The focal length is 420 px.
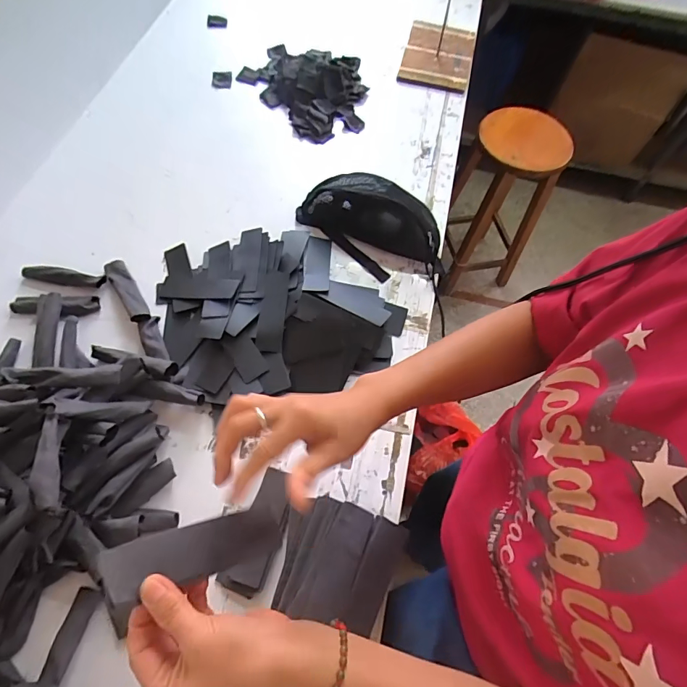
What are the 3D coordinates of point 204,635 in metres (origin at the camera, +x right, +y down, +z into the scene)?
(-0.094, 0.198, 0.285)

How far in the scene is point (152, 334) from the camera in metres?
0.726

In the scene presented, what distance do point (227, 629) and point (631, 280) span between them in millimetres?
388

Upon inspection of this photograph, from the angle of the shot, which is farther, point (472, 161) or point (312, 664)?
point (472, 161)

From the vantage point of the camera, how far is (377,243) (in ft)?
2.782

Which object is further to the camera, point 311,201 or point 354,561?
point 311,201

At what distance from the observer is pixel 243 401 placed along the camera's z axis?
0.359 m

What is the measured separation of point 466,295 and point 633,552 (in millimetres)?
1616

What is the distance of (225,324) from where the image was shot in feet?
2.351

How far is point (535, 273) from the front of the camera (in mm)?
2000

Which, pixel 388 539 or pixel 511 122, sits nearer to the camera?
pixel 388 539

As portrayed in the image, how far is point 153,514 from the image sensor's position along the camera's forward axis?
598 millimetres

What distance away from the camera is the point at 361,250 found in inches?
33.59

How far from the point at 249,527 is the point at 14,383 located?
0.425 meters

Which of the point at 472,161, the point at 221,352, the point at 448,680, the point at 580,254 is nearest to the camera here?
the point at 448,680

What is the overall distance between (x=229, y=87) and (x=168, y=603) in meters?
1.110

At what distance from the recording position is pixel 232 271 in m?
0.795

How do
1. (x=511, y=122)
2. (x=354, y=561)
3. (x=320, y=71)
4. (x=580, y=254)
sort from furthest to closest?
(x=580, y=254) > (x=511, y=122) > (x=320, y=71) > (x=354, y=561)

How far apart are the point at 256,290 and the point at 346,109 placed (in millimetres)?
563

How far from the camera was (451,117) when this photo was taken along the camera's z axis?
107.1cm

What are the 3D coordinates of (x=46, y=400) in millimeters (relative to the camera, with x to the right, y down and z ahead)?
(-400, 77, 568)

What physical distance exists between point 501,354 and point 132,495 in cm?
53.5

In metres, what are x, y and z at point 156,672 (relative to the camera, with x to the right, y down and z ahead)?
(-0.129, 0.228, 0.292)
